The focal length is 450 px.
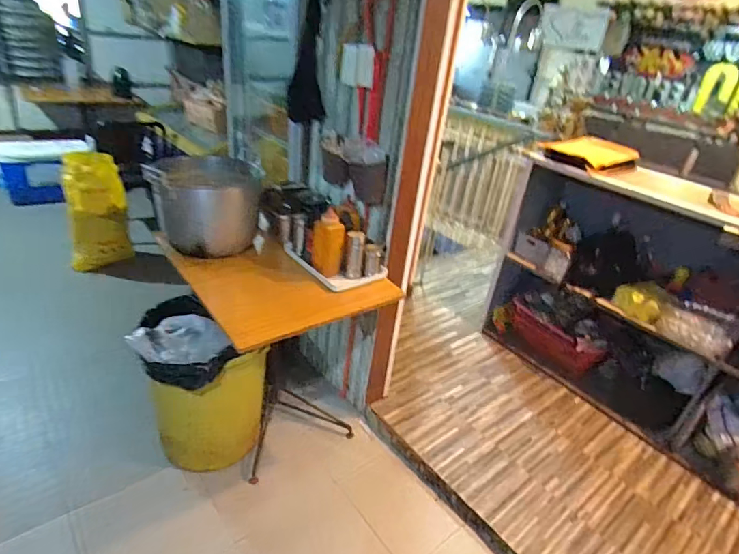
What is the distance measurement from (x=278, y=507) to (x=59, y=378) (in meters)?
1.063

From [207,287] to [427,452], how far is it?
1.046m

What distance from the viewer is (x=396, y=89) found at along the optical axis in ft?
4.457

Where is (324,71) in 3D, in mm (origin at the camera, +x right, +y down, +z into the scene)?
(-157, -717, 1573)

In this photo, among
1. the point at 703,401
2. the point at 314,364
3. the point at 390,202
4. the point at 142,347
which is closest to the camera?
the point at 142,347

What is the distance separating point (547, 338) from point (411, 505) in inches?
41.92

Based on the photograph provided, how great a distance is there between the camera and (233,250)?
1575 mm

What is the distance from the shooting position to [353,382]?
192.9cm

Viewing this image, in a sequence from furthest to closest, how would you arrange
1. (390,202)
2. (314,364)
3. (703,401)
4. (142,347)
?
1. (314,364)
2. (703,401)
3. (390,202)
4. (142,347)

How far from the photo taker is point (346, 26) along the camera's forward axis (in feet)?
4.713

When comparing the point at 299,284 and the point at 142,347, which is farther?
the point at 299,284

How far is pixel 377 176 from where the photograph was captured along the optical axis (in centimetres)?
146.7

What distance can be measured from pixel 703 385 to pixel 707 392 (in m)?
0.031

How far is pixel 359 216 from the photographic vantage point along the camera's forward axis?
1.597m

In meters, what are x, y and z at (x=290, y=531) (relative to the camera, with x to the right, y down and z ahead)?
(-0.268, 0.861, 1.530)

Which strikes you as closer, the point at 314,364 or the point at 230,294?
the point at 230,294

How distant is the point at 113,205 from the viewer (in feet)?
8.276

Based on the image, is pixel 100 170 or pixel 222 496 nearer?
pixel 222 496

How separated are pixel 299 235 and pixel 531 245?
3.858ft

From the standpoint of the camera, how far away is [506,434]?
6.173 ft

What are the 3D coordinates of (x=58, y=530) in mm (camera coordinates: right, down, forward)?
(-911, 742, 1323)

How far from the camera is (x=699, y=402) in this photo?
1.790 metres

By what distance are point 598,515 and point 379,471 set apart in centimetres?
80.2
